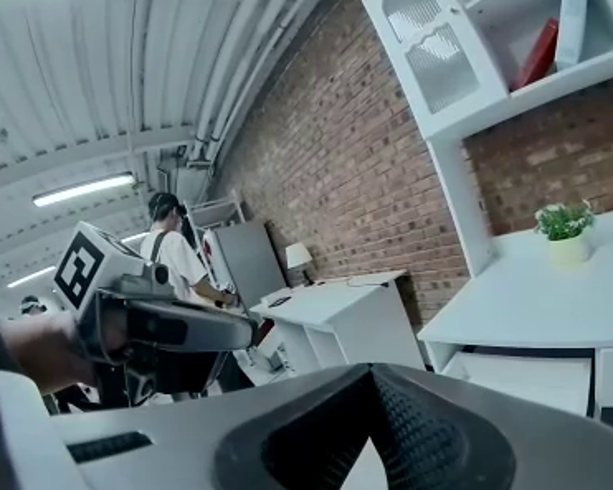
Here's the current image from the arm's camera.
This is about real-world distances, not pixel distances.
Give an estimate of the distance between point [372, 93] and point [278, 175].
The distance is about 1.24 m.
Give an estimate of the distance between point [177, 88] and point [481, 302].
The distance is about 2.98 m.
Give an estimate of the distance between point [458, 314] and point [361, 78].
The distance is about 1.32 m.
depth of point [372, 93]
Roughly 1.19 m.
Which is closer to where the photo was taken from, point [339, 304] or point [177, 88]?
That's point [339, 304].
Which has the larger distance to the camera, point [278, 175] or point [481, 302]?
The farther one is point [278, 175].
